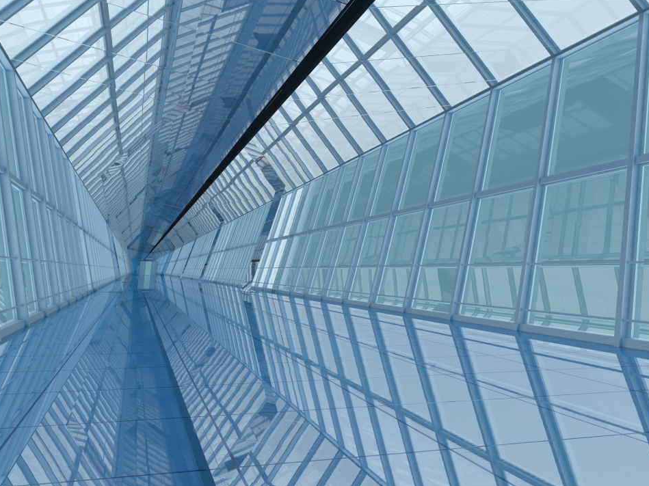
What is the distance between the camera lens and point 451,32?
7.36 metres

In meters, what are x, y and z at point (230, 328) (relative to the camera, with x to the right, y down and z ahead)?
(-1.36, 1.16, 9.15)

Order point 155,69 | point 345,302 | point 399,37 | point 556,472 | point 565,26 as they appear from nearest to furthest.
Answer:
point 556,472
point 399,37
point 565,26
point 155,69
point 345,302

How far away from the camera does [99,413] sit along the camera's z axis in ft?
12.5

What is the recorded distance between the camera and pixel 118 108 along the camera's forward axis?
40.2 feet

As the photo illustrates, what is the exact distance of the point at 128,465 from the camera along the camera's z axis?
9.38ft

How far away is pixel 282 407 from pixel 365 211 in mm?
13362

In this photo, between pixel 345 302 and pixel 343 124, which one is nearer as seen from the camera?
pixel 343 124

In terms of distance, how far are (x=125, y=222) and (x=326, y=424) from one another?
1747 inches

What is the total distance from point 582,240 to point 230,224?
85.0 ft

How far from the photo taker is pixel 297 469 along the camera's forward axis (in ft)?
9.27

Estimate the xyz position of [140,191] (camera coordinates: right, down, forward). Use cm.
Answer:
(-785, -219, 2525)

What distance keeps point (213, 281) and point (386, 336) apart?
36080 mm

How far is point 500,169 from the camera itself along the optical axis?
137 feet

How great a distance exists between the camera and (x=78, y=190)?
79.6ft

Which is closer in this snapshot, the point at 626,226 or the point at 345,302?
the point at 626,226

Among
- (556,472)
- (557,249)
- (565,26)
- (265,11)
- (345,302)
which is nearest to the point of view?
(556,472)

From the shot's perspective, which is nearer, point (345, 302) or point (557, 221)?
point (345, 302)

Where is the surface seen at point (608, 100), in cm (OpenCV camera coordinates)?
(2404, -1162, 4755)

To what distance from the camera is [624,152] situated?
1862 inches

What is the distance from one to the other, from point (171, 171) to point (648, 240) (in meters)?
41.4

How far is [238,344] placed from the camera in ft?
23.8

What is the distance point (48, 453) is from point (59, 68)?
9025 millimetres
